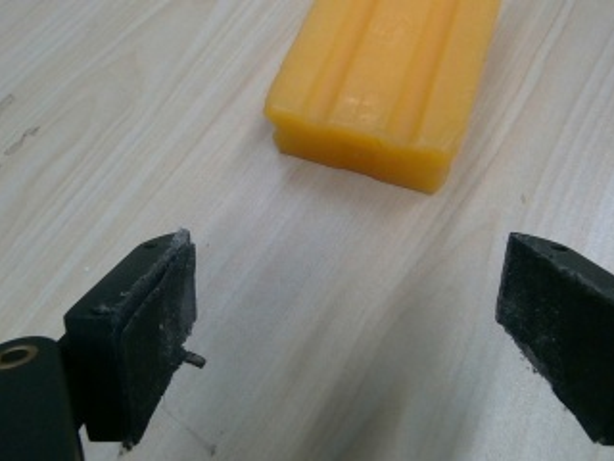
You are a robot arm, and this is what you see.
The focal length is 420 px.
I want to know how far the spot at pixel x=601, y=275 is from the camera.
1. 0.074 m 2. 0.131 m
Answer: 1
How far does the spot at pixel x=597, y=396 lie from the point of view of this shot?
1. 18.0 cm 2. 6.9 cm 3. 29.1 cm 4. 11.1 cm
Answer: 2
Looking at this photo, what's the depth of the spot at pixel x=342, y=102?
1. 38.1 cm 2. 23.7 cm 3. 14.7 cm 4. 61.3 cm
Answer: 3
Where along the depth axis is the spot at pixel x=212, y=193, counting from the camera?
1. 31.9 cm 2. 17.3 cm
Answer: 2
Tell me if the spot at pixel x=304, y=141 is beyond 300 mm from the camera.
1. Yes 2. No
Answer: 2
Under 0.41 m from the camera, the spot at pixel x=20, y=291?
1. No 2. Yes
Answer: 2
